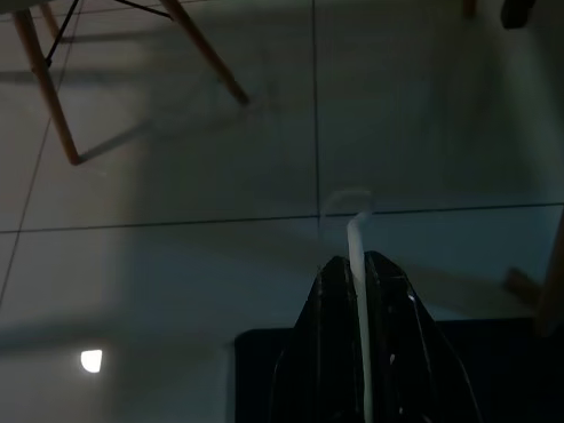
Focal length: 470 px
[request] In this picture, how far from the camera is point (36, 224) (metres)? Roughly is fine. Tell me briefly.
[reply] Point (36, 224) appears at a camera distance of 0.90 m.
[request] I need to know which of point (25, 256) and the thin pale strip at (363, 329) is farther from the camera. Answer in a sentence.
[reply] Of point (25, 256) and the thin pale strip at (363, 329), the more remote from the camera is point (25, 256).
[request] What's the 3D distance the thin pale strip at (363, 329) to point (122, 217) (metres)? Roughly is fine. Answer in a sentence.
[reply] The thin pale strip at (363, 329) and point (122, 217) are 0.85 m apart.
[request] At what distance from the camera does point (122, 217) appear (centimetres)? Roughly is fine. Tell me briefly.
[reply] From the lens, point (122, 217) is about 88 cm away.
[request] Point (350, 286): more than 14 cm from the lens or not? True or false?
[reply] False
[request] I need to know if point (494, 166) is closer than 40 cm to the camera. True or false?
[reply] False
